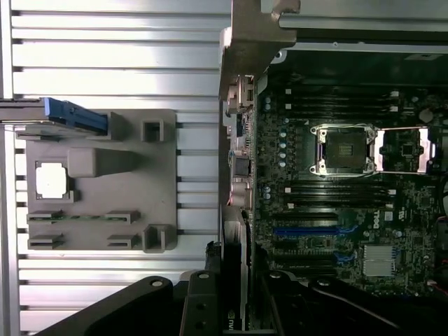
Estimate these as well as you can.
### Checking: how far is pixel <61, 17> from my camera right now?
Pixel <61, 17> is at a depth of 0.398m.

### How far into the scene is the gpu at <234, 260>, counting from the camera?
The z-distance from the camera to the gpu at <234, 260> is 0.127m.

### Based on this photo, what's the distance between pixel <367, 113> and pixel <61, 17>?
The vector from pixel <367, 113> to pixel <61, 17> has a length of 0.462m.

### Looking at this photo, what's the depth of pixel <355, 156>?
From the viewpoint of this photo, pixel <355, 156> is 0.389m away.

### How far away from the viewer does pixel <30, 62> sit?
Seen from the camera, pixel <30, 62> lies at a depth of 0.401m.

